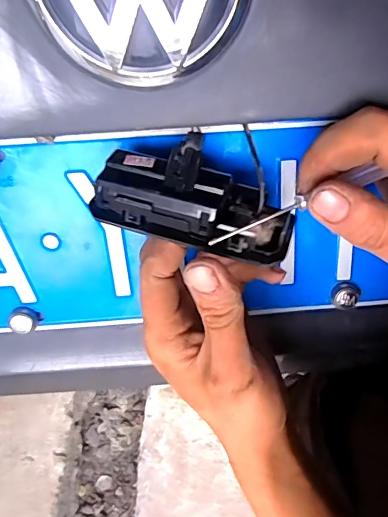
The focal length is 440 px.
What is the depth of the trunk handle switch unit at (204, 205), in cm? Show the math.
Edges: (103, 168), (295, 221)
Real size ≈ 10.2 cm
Size in pixels = sqrt((295 - 103)^2 + (221 - 168)^2) = 199 px
Depth = focal length * real size / size in pixels = 440 * 10.2 / 199 = 22.6 cm
